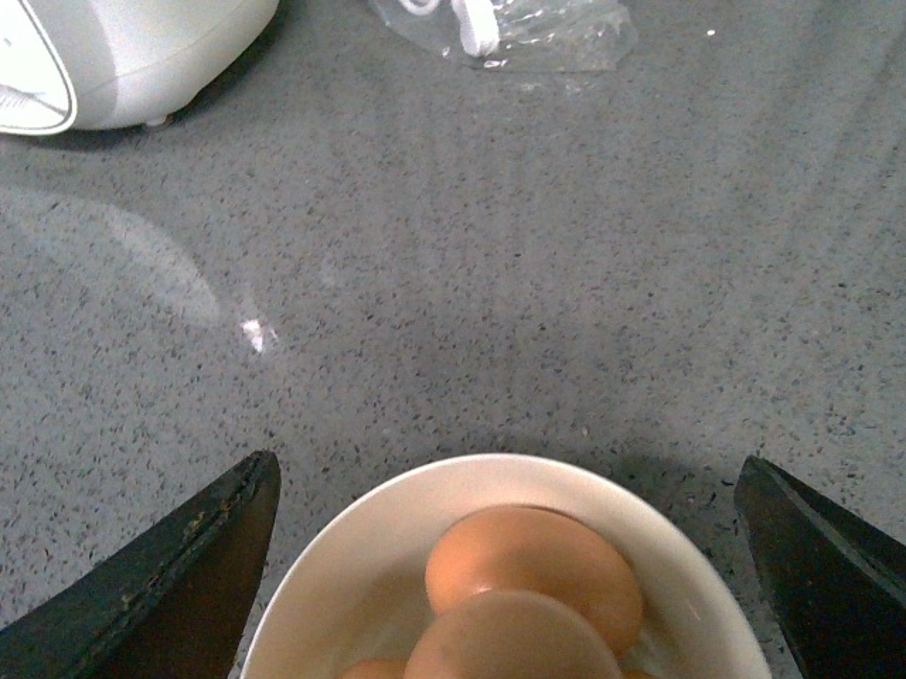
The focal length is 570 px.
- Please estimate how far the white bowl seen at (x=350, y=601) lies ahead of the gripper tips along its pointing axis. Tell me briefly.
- Close to 17mm.
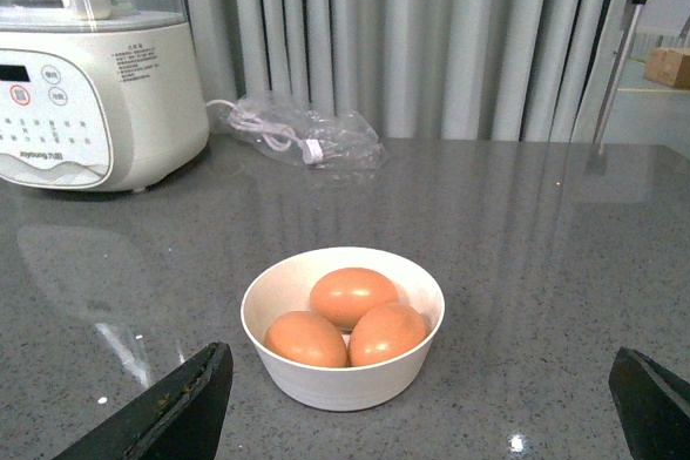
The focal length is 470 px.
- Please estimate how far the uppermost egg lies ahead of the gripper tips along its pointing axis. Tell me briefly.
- Close to 168mm.
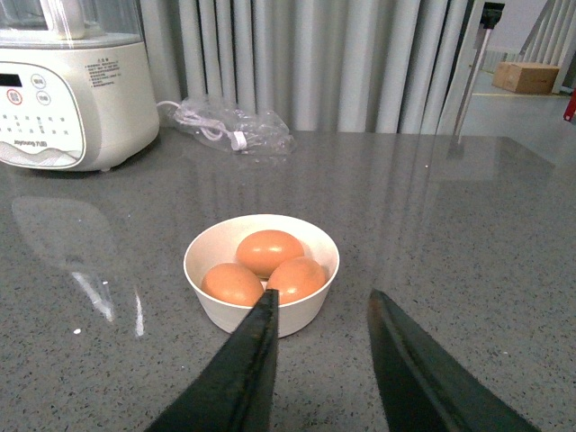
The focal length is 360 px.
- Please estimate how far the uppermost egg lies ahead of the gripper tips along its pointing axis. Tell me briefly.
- Close to 168mm.
